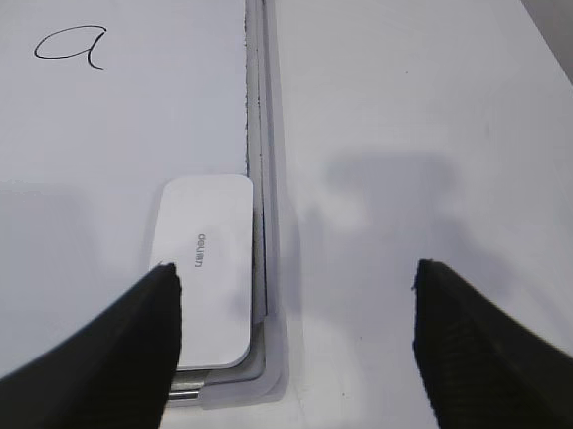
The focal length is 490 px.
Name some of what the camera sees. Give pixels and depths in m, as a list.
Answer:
- eraser (207, 264): 0.297 m

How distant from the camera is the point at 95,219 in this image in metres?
0.363

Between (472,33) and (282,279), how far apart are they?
1.067ft

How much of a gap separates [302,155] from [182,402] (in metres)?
0.204

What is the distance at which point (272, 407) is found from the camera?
294 mm

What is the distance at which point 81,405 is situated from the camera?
0.069 meters

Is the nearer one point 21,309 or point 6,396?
point 6,396

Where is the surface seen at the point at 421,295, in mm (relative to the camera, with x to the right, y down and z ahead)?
(32, 19, 114)

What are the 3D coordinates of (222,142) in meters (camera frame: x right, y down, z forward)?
(-0.053, -0.059, 0.400)

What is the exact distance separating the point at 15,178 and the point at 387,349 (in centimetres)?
30.7

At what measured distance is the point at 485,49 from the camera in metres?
0.463

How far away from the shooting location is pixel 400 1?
51.1 cm

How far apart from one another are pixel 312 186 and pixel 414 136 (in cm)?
10.0

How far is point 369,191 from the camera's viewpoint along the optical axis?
0.376 metres

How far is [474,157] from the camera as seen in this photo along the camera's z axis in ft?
1.278

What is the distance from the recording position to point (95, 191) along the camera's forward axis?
0.378m

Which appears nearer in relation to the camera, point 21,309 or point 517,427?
point 517,427

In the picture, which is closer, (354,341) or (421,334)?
(421,334)
